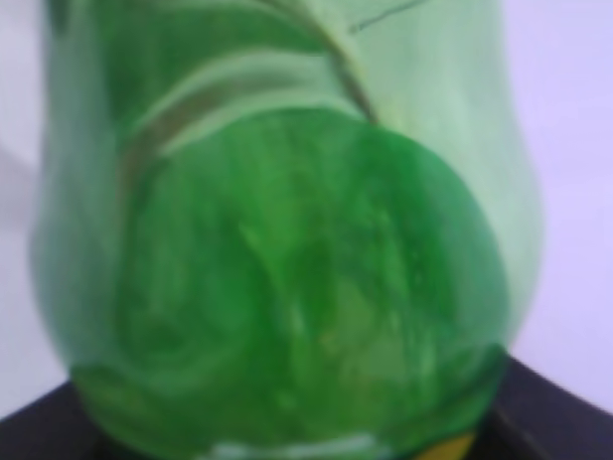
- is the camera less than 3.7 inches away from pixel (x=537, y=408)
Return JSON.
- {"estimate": true}
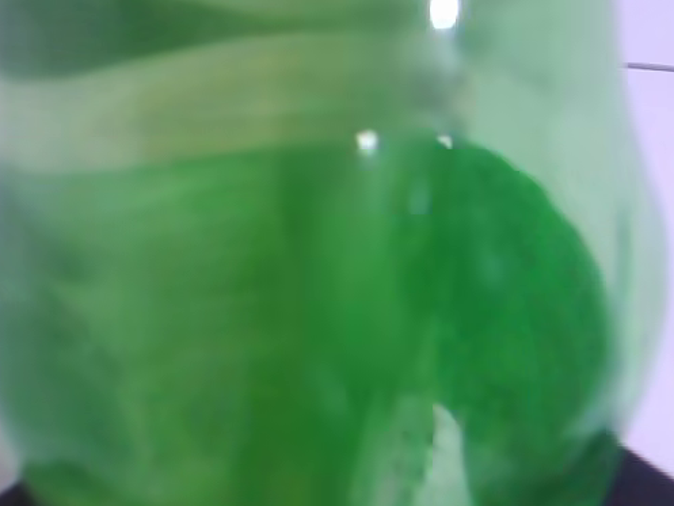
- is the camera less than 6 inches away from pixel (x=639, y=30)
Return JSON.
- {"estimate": false}
